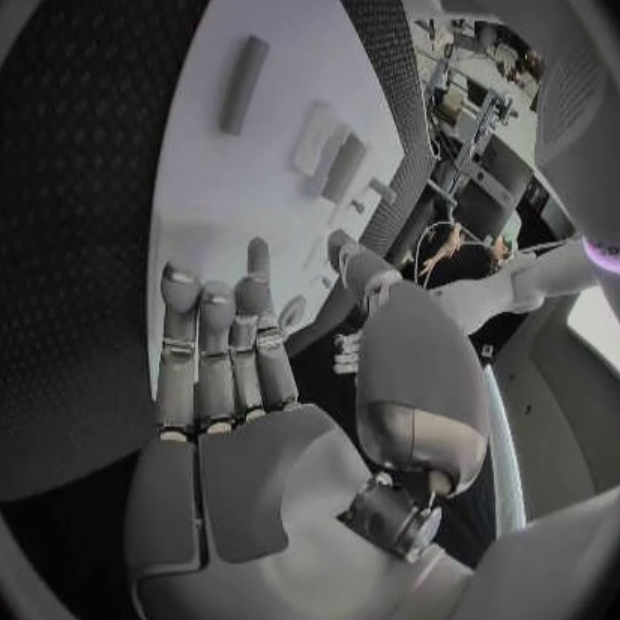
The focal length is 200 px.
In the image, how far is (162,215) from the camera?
0.354 ft

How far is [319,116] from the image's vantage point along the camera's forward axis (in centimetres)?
14.3

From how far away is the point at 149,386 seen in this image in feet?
0.62

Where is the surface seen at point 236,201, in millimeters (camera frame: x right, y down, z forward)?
(-60, -70, 147)

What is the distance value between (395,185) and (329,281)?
235 millimetres

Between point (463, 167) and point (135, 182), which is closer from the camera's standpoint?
point (135, 182)

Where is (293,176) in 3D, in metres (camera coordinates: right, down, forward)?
(-0.015, -0.103, 0.175)

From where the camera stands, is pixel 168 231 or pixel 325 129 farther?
pixel 325 129

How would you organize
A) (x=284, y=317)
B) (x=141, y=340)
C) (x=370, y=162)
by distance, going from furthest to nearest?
(x=284, y=317) → (x=370, y=162) → (x=141, y=340)

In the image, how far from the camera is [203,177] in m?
0.12

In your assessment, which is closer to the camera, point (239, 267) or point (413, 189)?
point (239, 267)

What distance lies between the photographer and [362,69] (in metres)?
0.14

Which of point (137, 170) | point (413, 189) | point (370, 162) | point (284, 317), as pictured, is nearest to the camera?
point (137, 170)

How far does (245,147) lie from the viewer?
12.3cm

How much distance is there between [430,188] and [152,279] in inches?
54.52

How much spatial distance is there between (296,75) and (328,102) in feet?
0.15

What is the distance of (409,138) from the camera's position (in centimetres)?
30.3

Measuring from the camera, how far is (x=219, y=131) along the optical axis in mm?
102

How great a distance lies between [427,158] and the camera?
17.42 inches

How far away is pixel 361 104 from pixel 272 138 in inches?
4.53

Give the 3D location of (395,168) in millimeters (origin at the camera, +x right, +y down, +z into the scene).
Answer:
(169, -216, 332)

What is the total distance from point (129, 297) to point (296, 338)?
0.40m

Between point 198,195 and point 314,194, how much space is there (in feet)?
0.43
